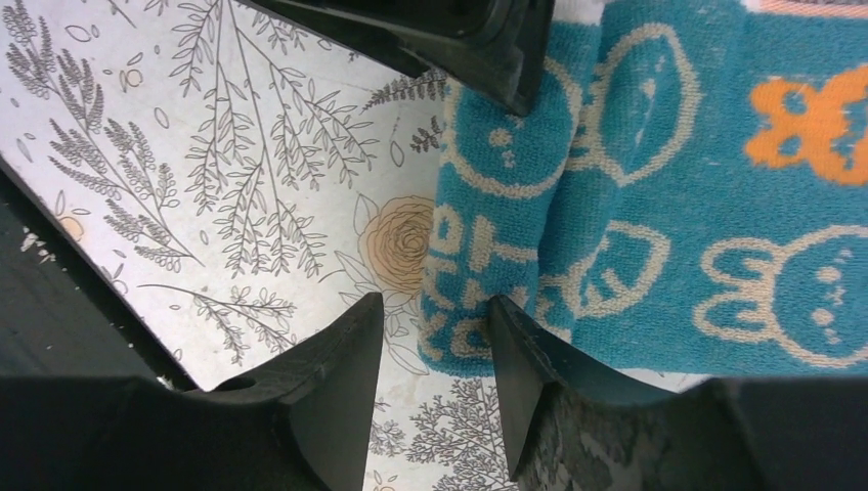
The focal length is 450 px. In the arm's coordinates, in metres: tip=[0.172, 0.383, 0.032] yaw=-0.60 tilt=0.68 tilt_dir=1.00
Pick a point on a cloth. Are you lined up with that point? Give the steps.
Cloth: pixel (652, 209)
Spot straight below the gripper: (435, 301)
Error right in the picture ~ 0.075 m
Error up in the picture ~ 0.031 m
Picture right, in the arm's axes = (cos(yaw), sin(yaw)) = (cos(-0.60), sin(-0.60)) = (0.825, -0.565)
Picture up, in the arm's axes = (-sin(yaw), cos(yaw)) = (0.565, 0.825)
Move = error right * picture right + error up * picture up = 0.075 * (0.825, -0.565) + 0.031 * (0.565, 0.825) = (0.079, -0.017) m
Goal = tip + move = (0.172, 0.383) + (0.079, -0.017) = (0.251, 0.366) m
Length of the move = sqrt(0.079**2 + (-0.017)**2) = 0.081 m
Lined up (within 0.02 m)? 0.081 >= 0.02, so no
